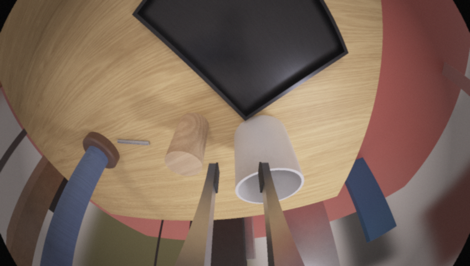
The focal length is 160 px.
1. How far should the hand move laterally to line up with the driver bit seen at x=133, y=142? A rough figure will do.
left by 173 mm
2. Exercise: find the lateral displacement from the fingertips to the tray seen at x=248, y=44. A rough figure will do.
right by 10 mm
3. With 200 mm more along my pointing direction, would I still be short of the driver bit seen at x=133, y=142?
nope
4. For the mug seen at x=265, y=147, what's the left/right correction for the gripper? A rough figure will do.
right by 28 mm
5. Is the tray seen at x=248, y=44 still farther away than 40 mm along the line the tool tip is pointing?
yep
6. The gripper needs to line up with the cylinder seen at x=188, y=145; what side-to-side move does that take? A rough figure will do.
left by 51 mm
7. Compute the depth of the cylinder seen at x=188, y=145 in camera coordinates. A rough figure will do.
158 mm
